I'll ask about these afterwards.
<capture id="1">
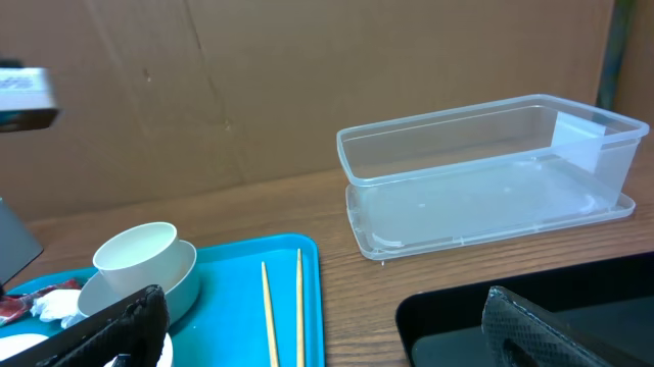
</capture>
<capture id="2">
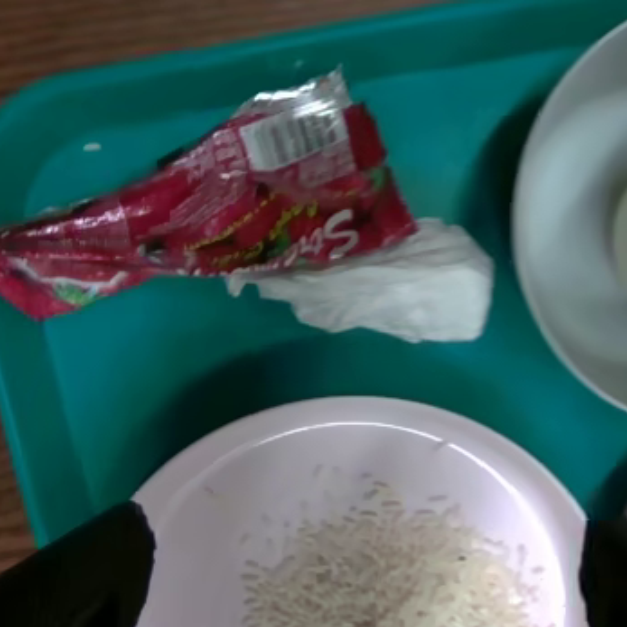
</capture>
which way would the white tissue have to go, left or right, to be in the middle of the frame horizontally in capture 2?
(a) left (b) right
(a)
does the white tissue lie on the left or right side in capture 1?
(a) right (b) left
(b)
